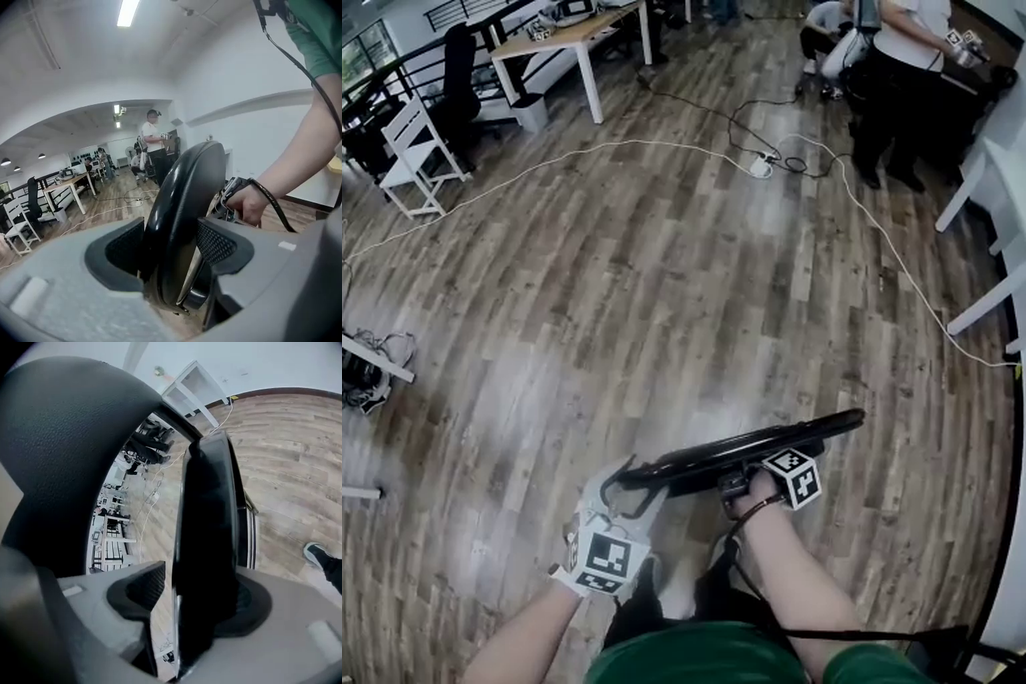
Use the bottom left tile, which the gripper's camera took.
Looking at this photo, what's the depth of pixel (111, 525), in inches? about 142.1 inches
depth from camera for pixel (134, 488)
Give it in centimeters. about 369.4 centimeters
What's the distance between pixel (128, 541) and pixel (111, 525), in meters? about 1.768 meters
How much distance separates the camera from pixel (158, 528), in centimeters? about 164.7 centimeters
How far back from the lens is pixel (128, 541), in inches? about 92.7 inches
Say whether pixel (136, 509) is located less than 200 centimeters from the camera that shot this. no
